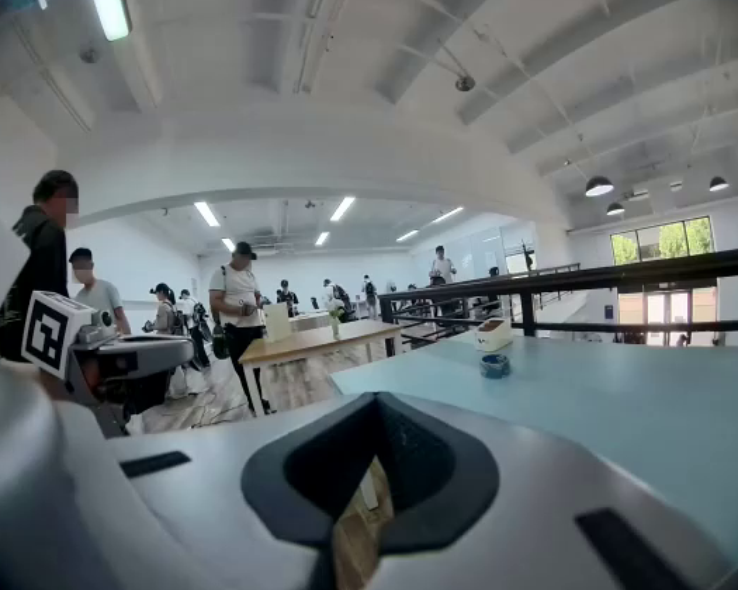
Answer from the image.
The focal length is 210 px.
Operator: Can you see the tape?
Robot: yes
